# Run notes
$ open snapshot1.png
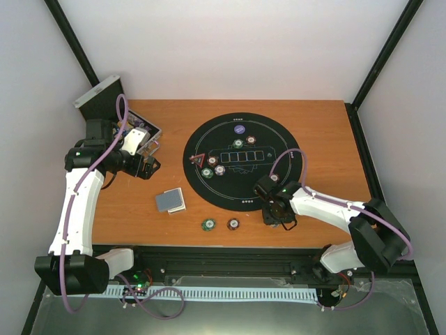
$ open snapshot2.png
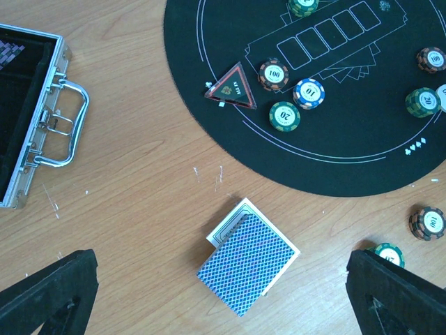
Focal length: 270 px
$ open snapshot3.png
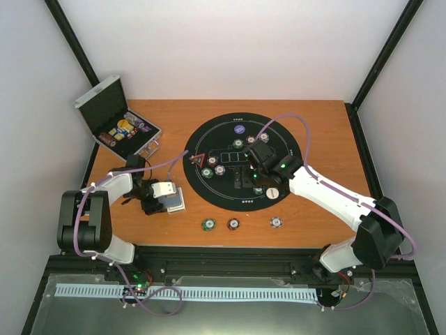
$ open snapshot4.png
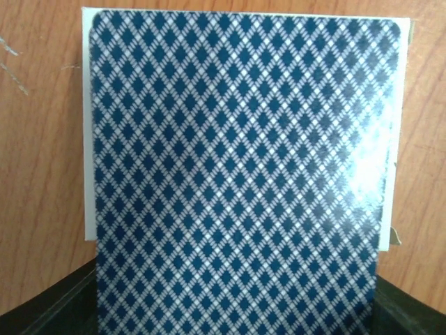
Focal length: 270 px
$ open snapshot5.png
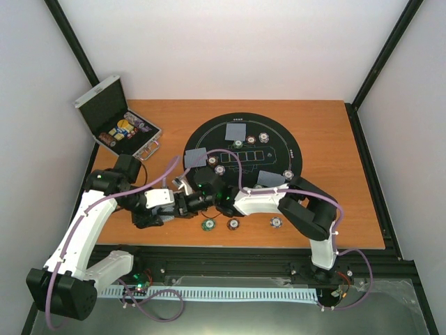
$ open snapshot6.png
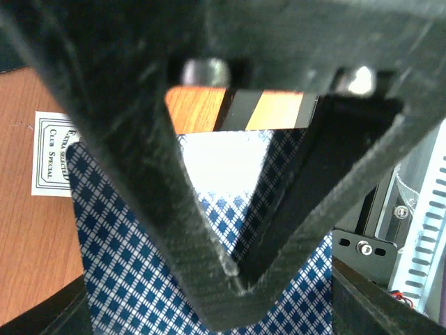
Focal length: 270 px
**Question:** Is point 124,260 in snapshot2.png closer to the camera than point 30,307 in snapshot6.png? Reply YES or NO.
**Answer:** NO

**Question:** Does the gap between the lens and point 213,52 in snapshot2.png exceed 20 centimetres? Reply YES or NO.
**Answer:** YES

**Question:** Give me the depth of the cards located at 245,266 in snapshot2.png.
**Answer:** 28.2 centimetres

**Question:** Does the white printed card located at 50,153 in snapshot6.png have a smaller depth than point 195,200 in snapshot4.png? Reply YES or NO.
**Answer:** NO

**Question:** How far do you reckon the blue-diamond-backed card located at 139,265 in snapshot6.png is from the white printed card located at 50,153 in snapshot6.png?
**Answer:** 18.4 centimetres

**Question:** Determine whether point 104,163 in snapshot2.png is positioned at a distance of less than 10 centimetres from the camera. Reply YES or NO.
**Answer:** NO

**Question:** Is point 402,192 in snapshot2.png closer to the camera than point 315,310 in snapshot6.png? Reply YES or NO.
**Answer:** NO

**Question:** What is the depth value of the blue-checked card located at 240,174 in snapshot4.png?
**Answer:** 6.8 centimetres

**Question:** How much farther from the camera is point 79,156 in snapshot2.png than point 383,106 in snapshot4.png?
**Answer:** 25.7 centimetres

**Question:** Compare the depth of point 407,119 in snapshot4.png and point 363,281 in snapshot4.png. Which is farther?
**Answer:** Point 407,119 in snapshot4.png

